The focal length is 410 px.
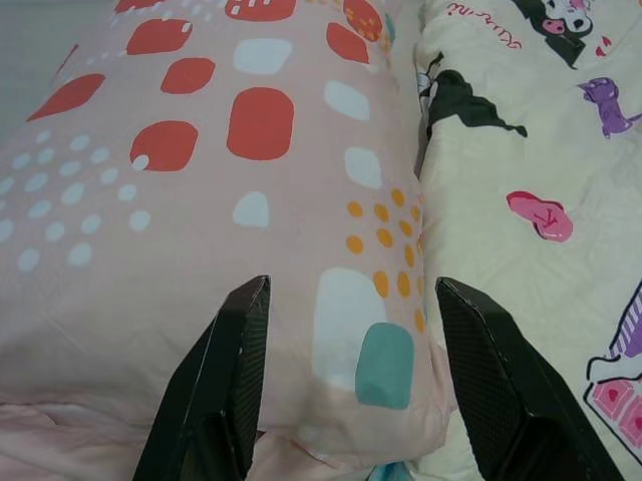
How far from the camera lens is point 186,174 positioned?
25.8 cm

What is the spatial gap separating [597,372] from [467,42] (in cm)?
46.5

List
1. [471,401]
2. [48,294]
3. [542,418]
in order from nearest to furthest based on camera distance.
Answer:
[542,418], [471,401], [48,294]

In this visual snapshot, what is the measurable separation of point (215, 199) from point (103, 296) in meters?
0.084

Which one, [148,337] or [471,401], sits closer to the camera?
[471,401]

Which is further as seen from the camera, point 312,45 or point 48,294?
point 312,45

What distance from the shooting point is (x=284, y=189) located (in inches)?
10.34

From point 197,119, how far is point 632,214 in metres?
0.423

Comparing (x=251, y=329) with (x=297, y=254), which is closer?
(x=251, y=329)

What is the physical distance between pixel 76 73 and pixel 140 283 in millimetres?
223

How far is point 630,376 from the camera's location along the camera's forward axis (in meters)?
0.311

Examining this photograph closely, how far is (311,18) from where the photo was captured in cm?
37.2

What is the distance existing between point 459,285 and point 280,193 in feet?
0.563

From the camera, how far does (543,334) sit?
318mm

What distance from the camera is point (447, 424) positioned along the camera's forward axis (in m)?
0.278

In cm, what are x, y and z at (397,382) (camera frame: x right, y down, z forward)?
(4.4, 9.1, 24.1)

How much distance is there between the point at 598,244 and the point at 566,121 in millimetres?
199

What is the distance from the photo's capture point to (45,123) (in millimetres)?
294

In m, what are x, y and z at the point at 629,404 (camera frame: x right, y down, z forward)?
(0.232, 0.132, 0.304)

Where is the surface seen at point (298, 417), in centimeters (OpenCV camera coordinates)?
(-1.7, 11.3, 24.2)

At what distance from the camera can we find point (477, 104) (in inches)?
19.13

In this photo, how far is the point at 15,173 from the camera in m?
0.264

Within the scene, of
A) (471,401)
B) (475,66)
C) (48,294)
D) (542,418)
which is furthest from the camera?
(475,66)
